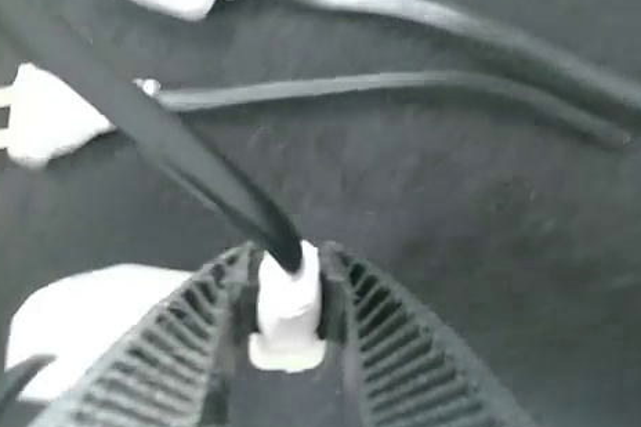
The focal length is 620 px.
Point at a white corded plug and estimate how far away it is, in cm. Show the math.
Location: (51, 122)
Edge pixels: (11, 84), (51, 158)
Size in the image = √((51 − 11)² + (158 − 84)²) = 84 px
Actual size ≈ 2.5 cm
Distance = focal length × actual size / size in the image = 620 × 2.5 / 84 = 18.5 cm
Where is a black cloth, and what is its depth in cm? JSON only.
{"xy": [609, 278], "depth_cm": 15.6}
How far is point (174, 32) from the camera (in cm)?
17.7
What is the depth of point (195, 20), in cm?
17.7
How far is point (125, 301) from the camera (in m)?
0.164
